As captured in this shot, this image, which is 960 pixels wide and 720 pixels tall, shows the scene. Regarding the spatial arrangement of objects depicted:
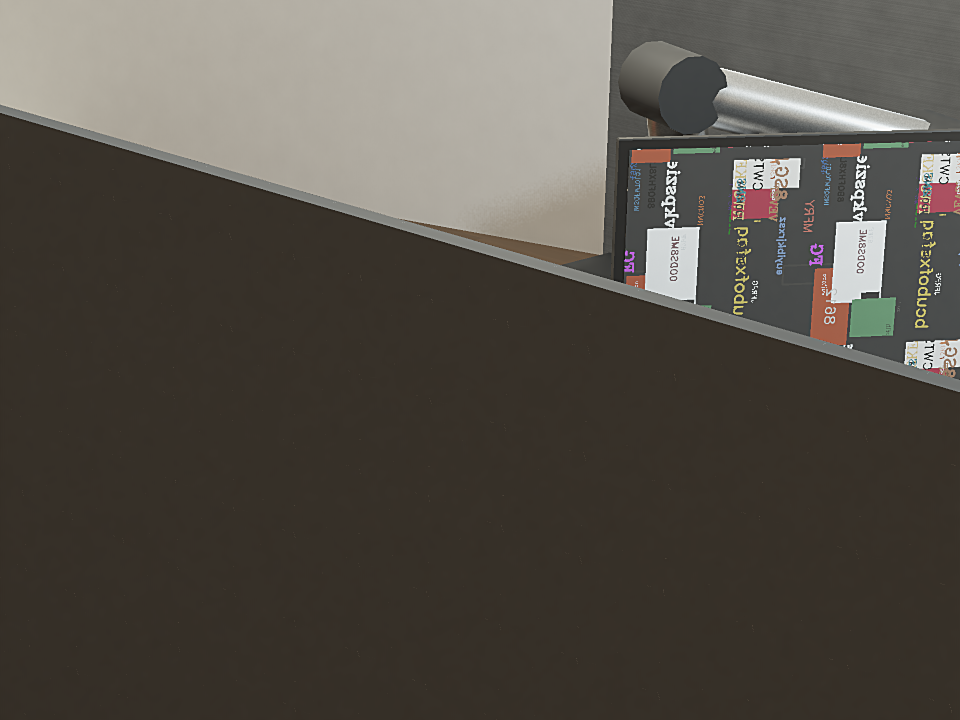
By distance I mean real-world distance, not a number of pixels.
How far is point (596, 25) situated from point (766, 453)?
15.232 ft

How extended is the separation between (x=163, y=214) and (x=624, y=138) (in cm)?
39.5

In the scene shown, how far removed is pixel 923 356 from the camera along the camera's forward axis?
199.5 centimetres

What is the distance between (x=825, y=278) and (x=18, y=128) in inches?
28.79

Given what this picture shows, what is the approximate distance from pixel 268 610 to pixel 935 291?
63.0 centimetres

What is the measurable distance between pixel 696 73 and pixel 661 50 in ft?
0.165

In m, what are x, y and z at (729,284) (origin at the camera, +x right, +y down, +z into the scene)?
(0.209, -0.063, 1.935)

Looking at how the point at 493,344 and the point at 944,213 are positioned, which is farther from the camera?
the point at 944,213

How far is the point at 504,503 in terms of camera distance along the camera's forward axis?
1.720m

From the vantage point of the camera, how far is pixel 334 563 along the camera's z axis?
1.882m

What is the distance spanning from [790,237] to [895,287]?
108 mm

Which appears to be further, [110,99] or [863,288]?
[110,99]

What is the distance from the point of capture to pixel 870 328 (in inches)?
77.79

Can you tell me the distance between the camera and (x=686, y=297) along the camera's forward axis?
1.930 meters

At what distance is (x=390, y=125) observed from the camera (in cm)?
649.7

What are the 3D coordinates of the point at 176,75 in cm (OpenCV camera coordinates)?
(-89.9, -84.3, 685.4)

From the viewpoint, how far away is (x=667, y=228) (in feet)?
6.259

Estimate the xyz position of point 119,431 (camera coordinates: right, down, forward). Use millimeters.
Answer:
(-322, 64, 2065)

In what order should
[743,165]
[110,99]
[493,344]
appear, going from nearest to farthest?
[493,344] < [743,165] < [110,99]

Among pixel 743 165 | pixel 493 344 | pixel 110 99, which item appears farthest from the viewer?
pixel 110 99

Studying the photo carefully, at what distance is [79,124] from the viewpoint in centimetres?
710.3

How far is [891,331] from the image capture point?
1.981 metres

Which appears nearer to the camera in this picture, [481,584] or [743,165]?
[481,584]
